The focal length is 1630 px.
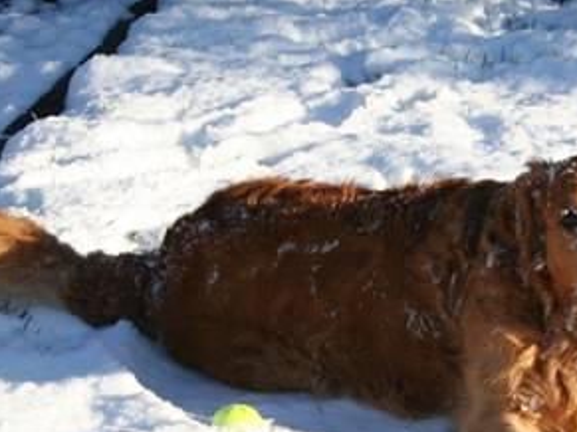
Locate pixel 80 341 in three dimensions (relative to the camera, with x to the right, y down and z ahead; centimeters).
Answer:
(-61, 37, 477)

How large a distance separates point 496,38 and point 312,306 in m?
3.27

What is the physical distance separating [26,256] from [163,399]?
727 mm

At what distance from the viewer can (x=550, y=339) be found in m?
4.09

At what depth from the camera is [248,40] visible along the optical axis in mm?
7710

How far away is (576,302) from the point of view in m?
4.04

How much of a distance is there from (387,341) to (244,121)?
232 cm

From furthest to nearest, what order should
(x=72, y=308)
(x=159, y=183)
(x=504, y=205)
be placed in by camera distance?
1. (x=159, y=183)
2. (x=72, y=308)
3. (x=504, y=205)

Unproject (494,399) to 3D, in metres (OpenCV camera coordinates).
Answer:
(0.52, 0.46, 4.07)

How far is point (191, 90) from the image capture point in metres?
7.01

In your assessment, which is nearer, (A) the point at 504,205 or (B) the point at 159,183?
(A) the point at 504,205

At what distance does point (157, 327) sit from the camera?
4.87 m

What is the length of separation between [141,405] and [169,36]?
3.86 metres

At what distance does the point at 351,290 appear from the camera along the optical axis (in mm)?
4515

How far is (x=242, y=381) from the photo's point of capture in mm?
4655

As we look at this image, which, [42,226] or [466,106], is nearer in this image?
[42,226]

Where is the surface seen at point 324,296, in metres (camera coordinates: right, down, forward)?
(0.10, 0.23, 4.56)

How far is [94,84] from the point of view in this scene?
716cm

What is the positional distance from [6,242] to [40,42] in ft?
11.3

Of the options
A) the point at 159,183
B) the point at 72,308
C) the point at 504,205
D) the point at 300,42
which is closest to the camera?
the point at 504,205

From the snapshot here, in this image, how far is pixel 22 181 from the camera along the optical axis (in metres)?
5.99

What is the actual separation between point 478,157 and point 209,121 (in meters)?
1.16
